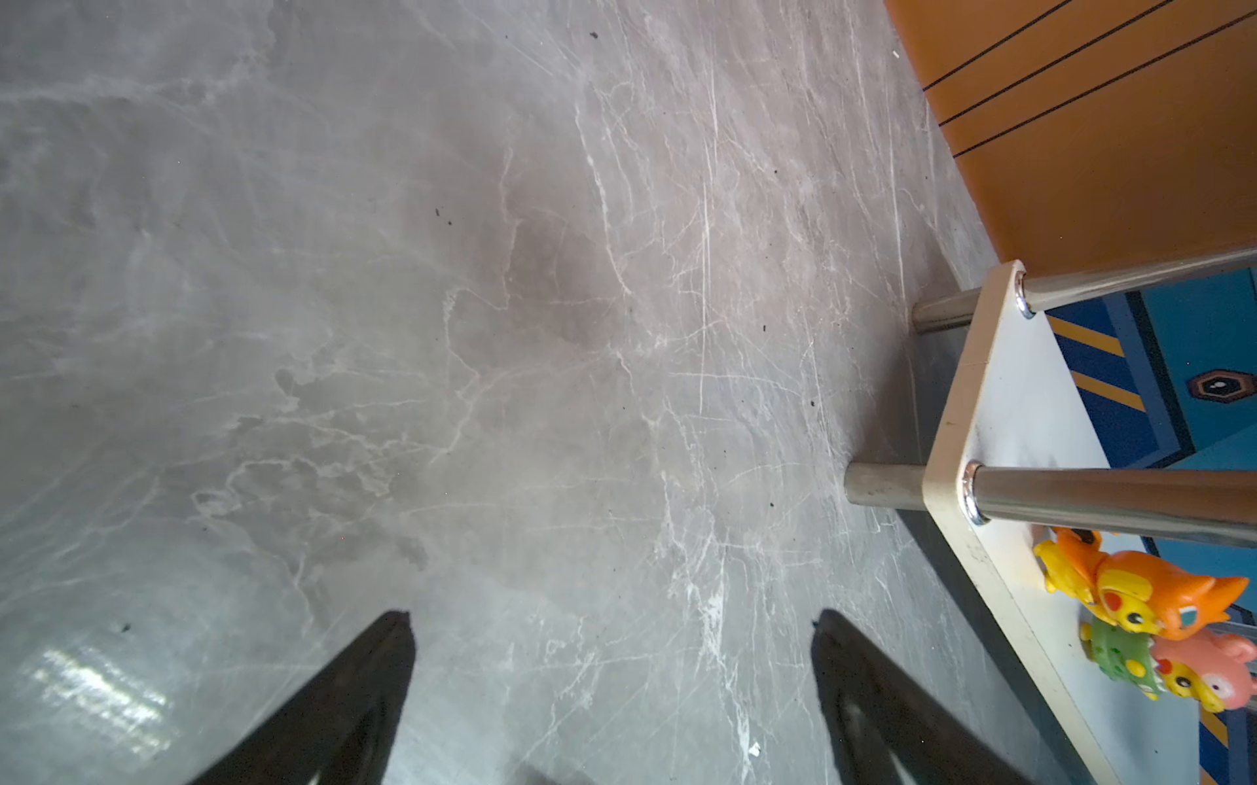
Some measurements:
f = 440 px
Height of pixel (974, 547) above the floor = 2.4 in
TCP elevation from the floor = 3.2 in
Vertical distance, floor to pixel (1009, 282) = 2.5 in
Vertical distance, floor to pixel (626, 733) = 0.0 in
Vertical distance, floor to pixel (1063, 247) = 1.4 in
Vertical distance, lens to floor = 6.6 in
